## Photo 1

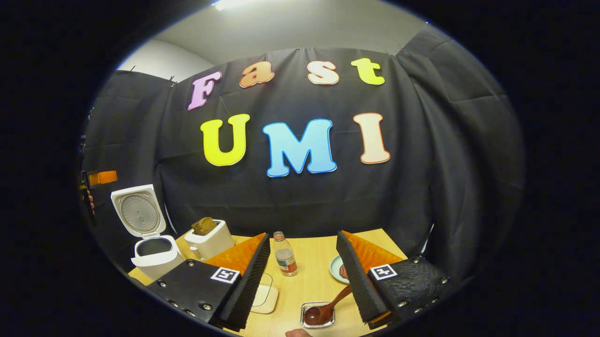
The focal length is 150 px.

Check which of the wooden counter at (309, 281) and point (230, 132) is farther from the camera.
point (230, 132)

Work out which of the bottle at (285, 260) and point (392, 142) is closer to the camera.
the bottle at (285, 260)

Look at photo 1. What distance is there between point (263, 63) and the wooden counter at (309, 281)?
roughly 1.295 metres

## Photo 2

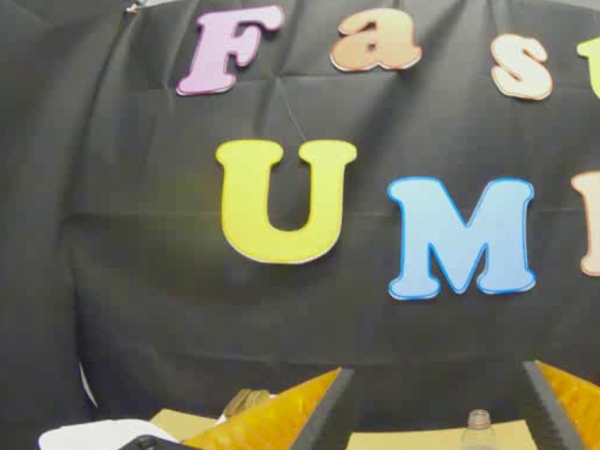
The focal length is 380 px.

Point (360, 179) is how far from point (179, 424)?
roughly 0.872 metres

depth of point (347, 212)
roughly 0.903 metres

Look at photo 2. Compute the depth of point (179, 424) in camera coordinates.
roughly 0.826 metres

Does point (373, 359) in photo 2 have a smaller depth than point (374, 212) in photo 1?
no

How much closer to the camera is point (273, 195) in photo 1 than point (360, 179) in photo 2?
0.156 metres

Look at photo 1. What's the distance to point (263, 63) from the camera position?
roughly 0.715 metres

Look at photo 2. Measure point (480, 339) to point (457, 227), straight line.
roughly 0.326 metres

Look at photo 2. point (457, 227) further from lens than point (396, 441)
yes

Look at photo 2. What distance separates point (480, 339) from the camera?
roughly 0.803 metres

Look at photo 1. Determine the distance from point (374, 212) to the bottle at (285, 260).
roughly 0.567 metres

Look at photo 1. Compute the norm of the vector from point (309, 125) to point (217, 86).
roughly 0.704 metres

